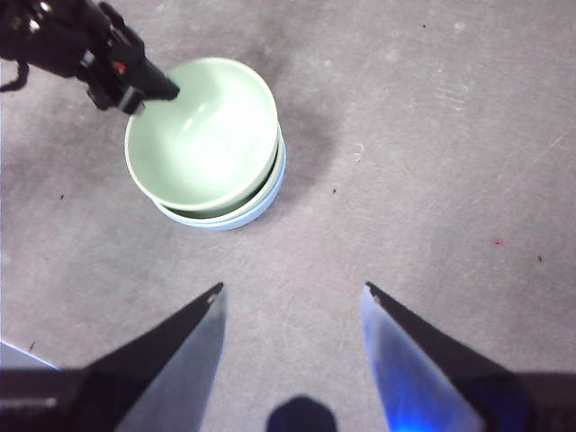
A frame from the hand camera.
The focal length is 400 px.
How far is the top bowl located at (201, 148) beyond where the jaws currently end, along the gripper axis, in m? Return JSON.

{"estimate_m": 0.270}

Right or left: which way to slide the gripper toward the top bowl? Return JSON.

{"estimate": "left"}

